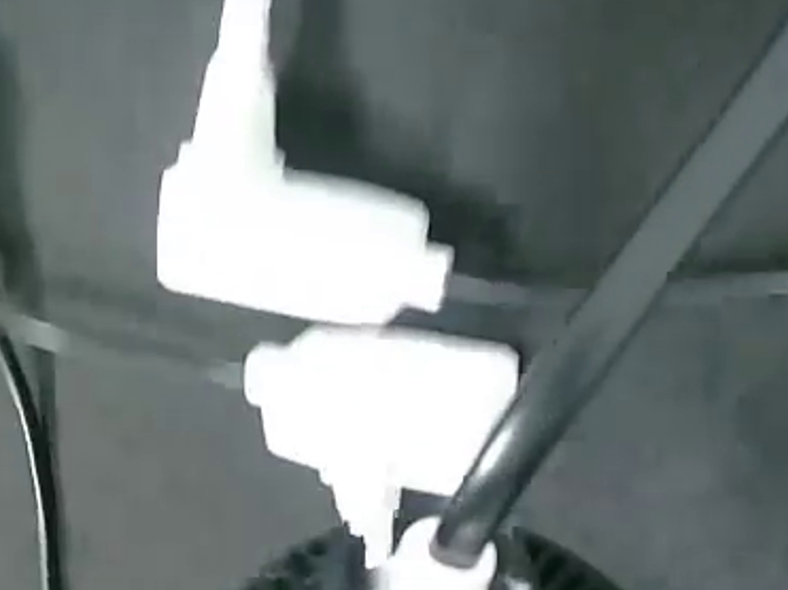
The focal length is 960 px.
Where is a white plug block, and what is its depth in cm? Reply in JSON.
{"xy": [379, 389], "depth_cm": 19.6}
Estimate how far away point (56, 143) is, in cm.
22.3
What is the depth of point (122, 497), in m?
0.259
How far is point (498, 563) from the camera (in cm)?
12.9
